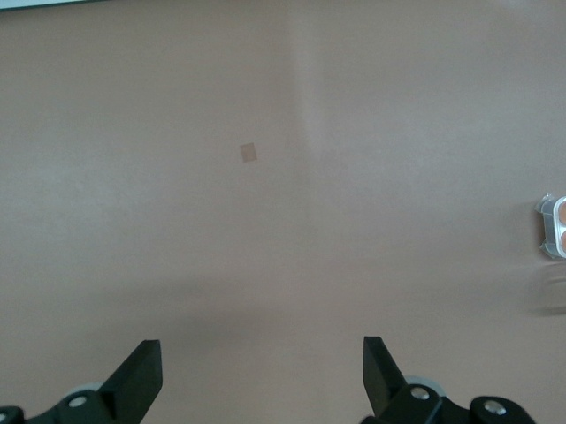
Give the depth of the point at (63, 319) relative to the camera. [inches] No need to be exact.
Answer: 23 in.
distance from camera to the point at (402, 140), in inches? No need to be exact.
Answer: 22 in.
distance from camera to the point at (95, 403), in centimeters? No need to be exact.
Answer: 10 cm.
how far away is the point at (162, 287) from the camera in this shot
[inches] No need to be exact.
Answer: 23 in.
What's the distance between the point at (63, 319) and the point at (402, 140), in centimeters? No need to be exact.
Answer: 65 cm.
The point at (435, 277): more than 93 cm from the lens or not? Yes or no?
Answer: No.
